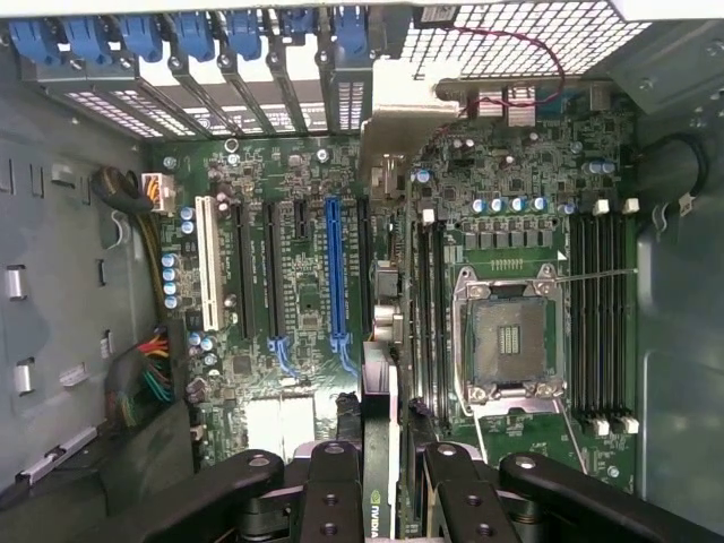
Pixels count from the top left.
**Which is closer to where the photo was taken from, the gpu seen at x=380, y=453 or the motherboard seen at x=306, y=307?**
the gpu

**Does the gap between the lens and the spot at pixel x=214, y=292 exceed 10 centimetres?**
yes

**Where along the depth axis is the spot at pixel x=664, y=283, counting from the camera, in centimetres?**
approx. 28.0 centimetres

**What's the depth of the spot at pixel x=456, y=407 in this frame, in centimetres?**
approx. 30.5 centimetres

**The spot at pixel x=689, y=397 — depth, in centimetres?**
approx. 26.4 centimetres

**Give an estimate of the distance between the motherboard seen at x=306, y=307 and the gpu seen at x=380, y=453. (in centimetres)**
approx. 17.3 centimetres

**Which is farther away in this picture, the spot at pixel x=276, y=318 or the spot at pixel x=88, y=326?**
the spot at pixel x=276, y=318

**Give an estimate of the distance between the spot at pixel x=528, y=34 and the spot at pixel x=214, y=292. (in centimetres)**
approx. 22.2 centimetres

